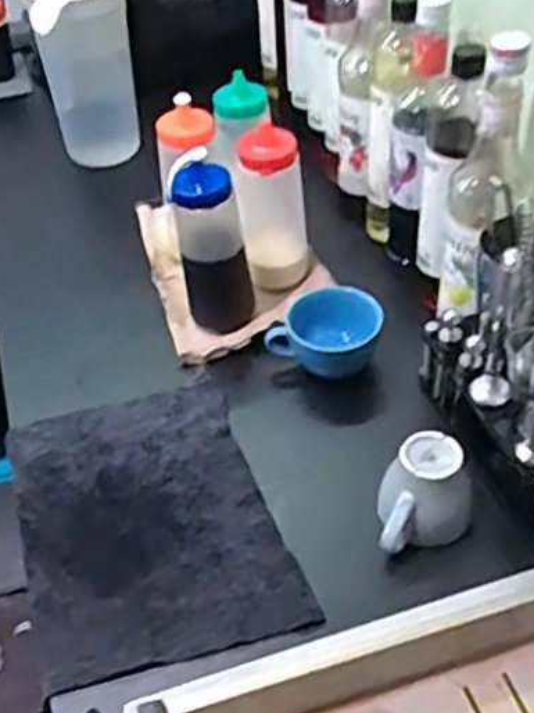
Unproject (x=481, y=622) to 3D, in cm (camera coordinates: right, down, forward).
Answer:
(17.2, 21.2, 67.2)

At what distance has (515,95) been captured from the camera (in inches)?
28.16

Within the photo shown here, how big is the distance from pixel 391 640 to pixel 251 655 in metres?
0.110

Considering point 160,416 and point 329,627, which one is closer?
point 329,627

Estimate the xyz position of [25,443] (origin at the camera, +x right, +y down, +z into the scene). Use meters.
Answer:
(-0.237, 0.085, 0.828)

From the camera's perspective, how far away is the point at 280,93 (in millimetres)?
1288

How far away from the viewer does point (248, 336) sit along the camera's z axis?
91.4cm

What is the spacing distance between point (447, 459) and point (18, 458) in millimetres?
409

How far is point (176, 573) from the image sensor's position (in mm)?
709

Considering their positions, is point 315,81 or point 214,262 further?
point 315,81

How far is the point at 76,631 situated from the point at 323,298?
39.5 cm

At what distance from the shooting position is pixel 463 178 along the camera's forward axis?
0.781 meters

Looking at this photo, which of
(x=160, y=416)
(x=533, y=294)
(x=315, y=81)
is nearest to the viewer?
(x=533, y=294)

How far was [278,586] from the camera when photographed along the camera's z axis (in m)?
0.693

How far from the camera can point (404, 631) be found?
26.06 inches

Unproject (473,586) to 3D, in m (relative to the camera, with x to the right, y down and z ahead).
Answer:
(0.169, 0.188, 0.688)

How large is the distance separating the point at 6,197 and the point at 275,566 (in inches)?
27.91

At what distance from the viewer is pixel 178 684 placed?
2.096ft

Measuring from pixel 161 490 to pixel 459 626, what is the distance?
0.287 meters

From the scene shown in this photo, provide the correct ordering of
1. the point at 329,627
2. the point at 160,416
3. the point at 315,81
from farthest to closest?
the point at 315,81 → the point at 160,416 → the point at 329,627

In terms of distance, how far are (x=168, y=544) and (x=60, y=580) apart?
9.6 cm

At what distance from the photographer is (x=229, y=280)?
89.1cm

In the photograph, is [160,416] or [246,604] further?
[160,416]
